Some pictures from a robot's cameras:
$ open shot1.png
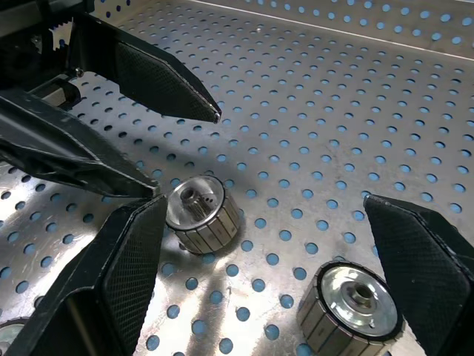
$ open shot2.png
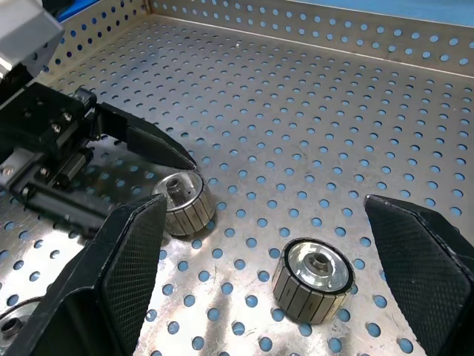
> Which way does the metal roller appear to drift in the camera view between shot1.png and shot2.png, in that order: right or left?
right
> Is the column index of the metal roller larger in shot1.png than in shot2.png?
no
